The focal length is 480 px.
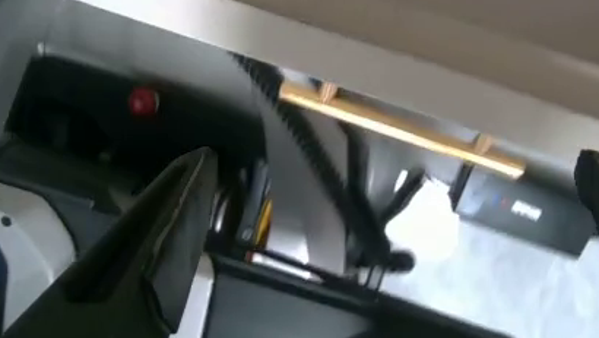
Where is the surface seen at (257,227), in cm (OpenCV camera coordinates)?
(-4.7, 7.0, 57.9)

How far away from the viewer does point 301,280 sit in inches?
12.18

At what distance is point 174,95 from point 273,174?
0.136m

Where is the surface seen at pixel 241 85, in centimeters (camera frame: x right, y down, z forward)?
(-5.9, -8.8, 51.9)

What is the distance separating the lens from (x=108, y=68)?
0.549 meters

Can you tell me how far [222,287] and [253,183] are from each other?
0.253 meters

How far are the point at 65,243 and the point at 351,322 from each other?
0.206m

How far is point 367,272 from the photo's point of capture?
0.577 m

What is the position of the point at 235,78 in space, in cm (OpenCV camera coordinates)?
(-6.5, -9.5, 51.7)

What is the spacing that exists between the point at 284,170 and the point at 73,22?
0.882 ft

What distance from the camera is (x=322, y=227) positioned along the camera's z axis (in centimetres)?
55.9

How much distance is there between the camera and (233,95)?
0.525 m

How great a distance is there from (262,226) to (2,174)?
10.84 inches

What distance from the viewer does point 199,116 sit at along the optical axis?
0.543 metres

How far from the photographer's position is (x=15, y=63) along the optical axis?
57.8cm

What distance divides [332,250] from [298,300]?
0.864 feet

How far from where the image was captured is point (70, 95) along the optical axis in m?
0.573

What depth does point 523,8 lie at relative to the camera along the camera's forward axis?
30.9 cm
